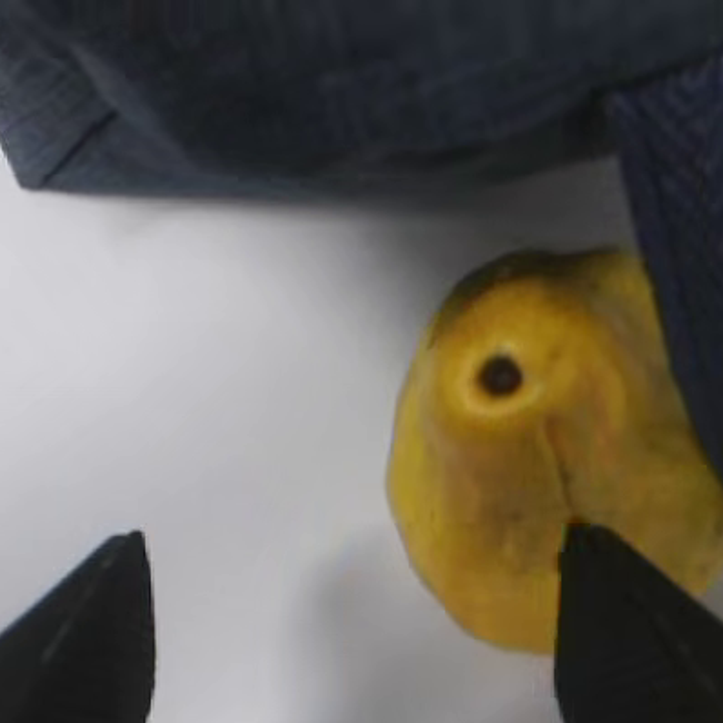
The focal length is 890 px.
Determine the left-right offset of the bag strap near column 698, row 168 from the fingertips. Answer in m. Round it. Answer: 0.04 right
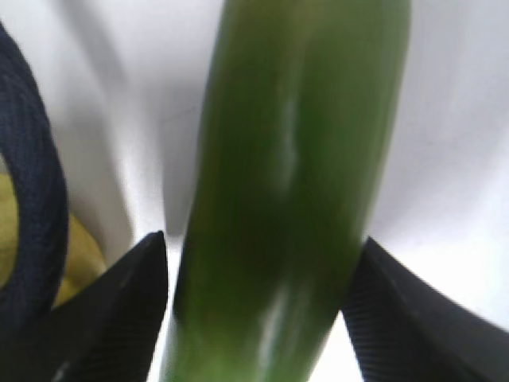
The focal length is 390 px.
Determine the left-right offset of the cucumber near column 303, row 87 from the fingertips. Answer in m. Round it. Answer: 0.01 right
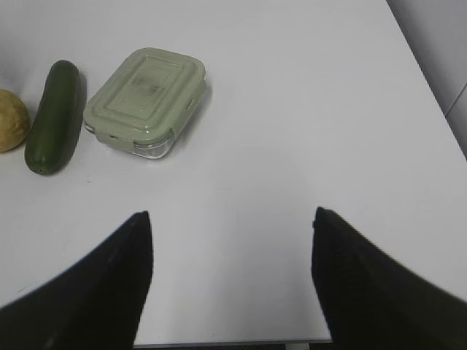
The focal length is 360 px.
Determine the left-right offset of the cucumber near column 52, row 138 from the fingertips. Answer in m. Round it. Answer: 0.20 left
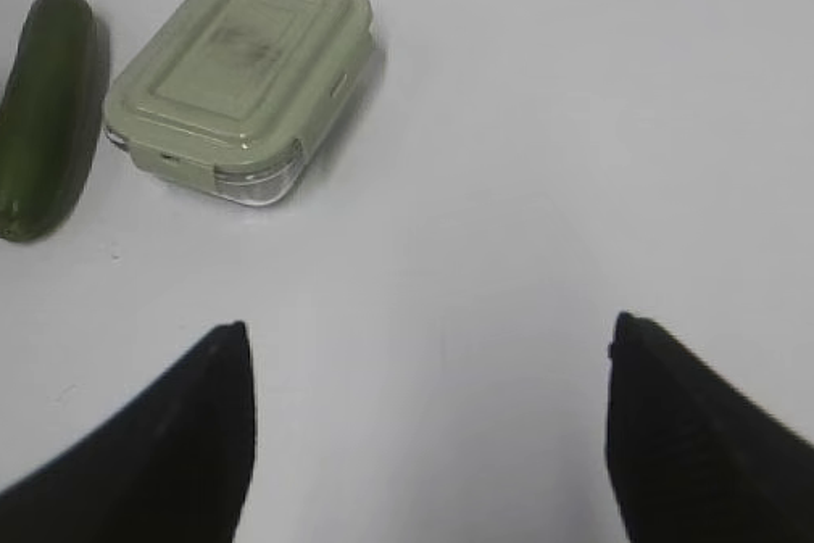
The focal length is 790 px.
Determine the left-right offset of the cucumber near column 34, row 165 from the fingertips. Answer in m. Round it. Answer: 0.20 left
